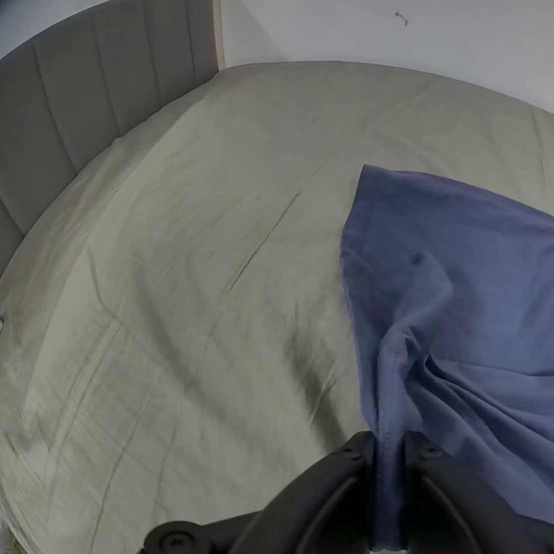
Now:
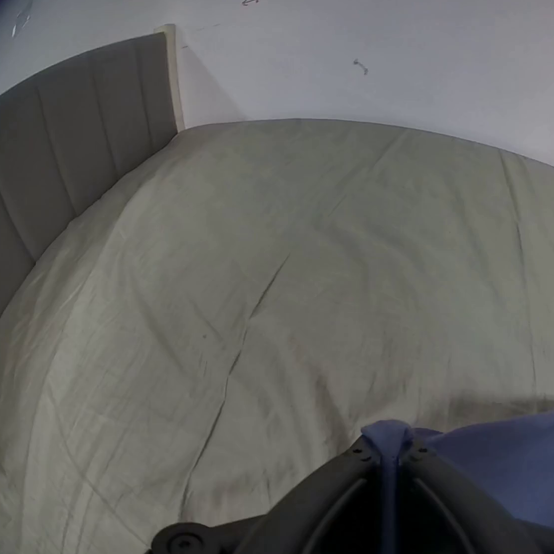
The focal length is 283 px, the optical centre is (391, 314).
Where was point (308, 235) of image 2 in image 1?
[355, 138]
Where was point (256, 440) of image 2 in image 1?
[303, 267]
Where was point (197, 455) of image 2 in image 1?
[243, 280]
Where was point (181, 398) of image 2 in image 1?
[234, 239]
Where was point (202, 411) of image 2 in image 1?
[254, 247]
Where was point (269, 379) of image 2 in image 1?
[320, 225]
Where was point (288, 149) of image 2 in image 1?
[332, 82]
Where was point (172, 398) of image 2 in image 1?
[225, 240]
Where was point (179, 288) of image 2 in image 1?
[236, 168]
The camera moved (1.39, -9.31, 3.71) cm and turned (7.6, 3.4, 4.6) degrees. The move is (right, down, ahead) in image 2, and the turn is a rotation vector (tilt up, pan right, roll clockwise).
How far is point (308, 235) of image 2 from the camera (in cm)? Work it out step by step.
Same point in image 1: (355, 138)
Lens distortion: too large to triangulate
Estimated depth: about 32.2 cm
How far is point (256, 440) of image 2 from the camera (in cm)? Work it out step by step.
Same point in image 1: (303, 267)
Lens distortion: too large to triangulate
Estimated depth: about 17.6 cm
